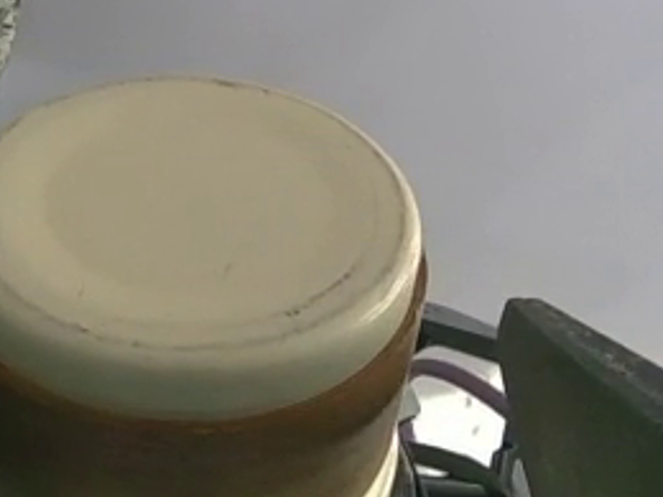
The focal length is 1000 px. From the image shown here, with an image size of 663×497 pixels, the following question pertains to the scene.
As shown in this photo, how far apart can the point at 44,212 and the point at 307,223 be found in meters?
0.03

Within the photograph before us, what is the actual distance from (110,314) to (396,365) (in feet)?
0.13

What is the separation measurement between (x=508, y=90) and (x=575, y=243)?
0.593 ft

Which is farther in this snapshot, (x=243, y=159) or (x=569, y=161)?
(x=569, y=161)

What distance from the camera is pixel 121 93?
14.8 cm

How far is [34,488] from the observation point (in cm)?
12.7

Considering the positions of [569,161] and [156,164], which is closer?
[156,164]

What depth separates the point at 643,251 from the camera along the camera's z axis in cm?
98.0

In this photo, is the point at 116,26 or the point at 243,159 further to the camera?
the point at 116,26

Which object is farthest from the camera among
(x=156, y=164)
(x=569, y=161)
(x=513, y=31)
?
(x=569, y=161)

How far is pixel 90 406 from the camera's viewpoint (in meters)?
0.12

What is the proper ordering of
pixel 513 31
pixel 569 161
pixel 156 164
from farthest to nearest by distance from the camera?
pixel 569 161 → pixel 513 31 → pixel 156 164

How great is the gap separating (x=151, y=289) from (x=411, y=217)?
0.124 ft

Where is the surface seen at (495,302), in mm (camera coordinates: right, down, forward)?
(161, 52, 1018)

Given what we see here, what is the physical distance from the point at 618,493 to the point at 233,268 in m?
0.05

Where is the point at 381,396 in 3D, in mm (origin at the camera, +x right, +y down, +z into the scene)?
(6, 19, 131)

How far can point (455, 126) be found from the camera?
899mm

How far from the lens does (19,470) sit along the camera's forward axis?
0.415ft

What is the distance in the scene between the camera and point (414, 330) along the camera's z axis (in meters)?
0.14

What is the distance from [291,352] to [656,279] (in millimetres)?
939

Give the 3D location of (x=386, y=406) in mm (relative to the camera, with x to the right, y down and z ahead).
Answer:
(7, 21, 135)

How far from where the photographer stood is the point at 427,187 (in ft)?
3.09

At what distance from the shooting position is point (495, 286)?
1.01m
